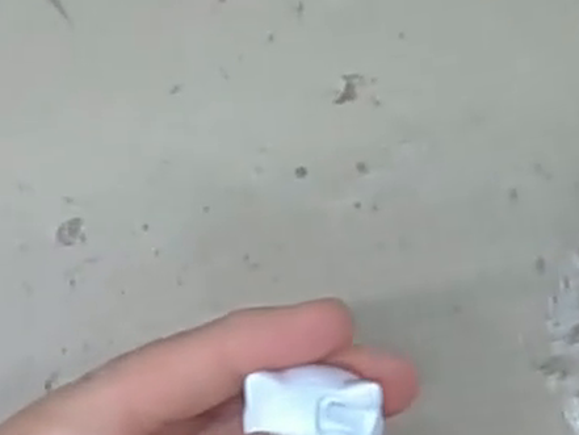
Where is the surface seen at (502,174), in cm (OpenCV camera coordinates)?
(5.6, -1.1, 25.9)

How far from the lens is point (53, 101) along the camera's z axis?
26.0 centimetres

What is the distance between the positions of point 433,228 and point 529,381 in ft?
0.152

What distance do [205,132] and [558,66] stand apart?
0.097 metres

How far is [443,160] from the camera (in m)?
0.259

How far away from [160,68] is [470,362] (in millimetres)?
111

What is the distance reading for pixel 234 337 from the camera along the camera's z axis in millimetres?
183

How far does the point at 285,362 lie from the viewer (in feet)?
0.604

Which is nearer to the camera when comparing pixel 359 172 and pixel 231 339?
pixel 231 339

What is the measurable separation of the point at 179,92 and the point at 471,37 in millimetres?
80

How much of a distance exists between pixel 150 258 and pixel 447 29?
0.100 metres

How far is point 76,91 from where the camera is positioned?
0.260 meters

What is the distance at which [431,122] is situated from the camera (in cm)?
26.1

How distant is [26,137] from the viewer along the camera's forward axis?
0.258 metres

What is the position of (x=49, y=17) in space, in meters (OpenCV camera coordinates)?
(-0.065, -0.054, 0.265)

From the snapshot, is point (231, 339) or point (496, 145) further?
point (496, 145)

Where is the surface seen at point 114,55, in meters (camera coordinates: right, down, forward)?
(-0.047, -0.043, 0.262)

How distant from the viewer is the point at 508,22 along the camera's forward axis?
268mm

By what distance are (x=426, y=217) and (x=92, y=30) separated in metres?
0.102

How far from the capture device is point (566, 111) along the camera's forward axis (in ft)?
0.867
